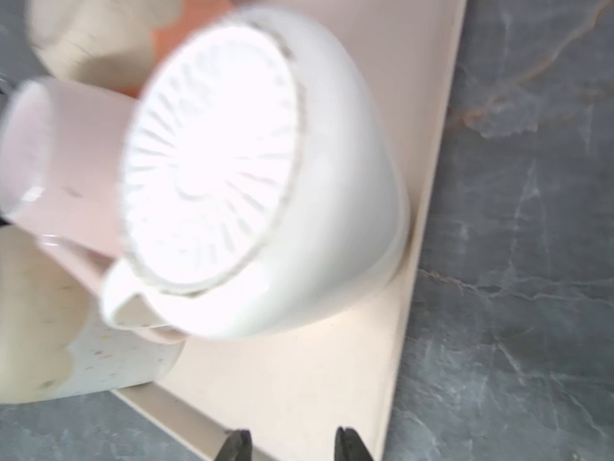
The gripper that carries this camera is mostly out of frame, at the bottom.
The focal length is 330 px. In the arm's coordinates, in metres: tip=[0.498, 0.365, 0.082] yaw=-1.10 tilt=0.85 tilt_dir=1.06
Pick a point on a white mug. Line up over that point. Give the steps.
White mug: pixel (240, 181)
Spot straight below the gripper: (362, 404)
Offset right in the picture ≈ 0.004 m
Offset up in the picture ≈ 0.064 m
Picture right, in the arm's axes = (cos(yaw), sin(yaw)) = (cos(-1.10), sin(-1.10)) = (0.454, -0.891)
Picture up, in the arm's axes = (-sin(yaw), cos(yaw)) = (0.891, 0.454)
Move = offset right × picture right + offset up × picture up = 0.004 × (0.454, -0.891) + 0.064 × (0.891, 0.454) = (0.059, 0.025) m
New position = tip + move = (0.498, 0.365) + (0.059, 0.025) = (0.557, 0.390) m
Distance to move = √(0.059² + 0.025²) = 0.064 m
Lined up before moving (within 0.02 m)? 0.064 ≥ 0.02, so no
